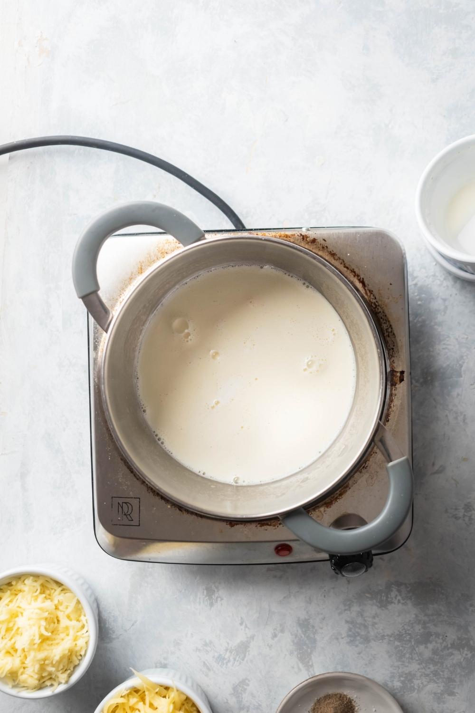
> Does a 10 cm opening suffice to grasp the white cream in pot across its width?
No.
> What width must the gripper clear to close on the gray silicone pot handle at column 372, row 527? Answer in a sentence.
The width across the gray silicone pot handle at column 372, row 527 works out to 7.6 cm.
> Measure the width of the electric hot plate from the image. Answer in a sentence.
For the electric hot plate, the width is 28.2 cm.
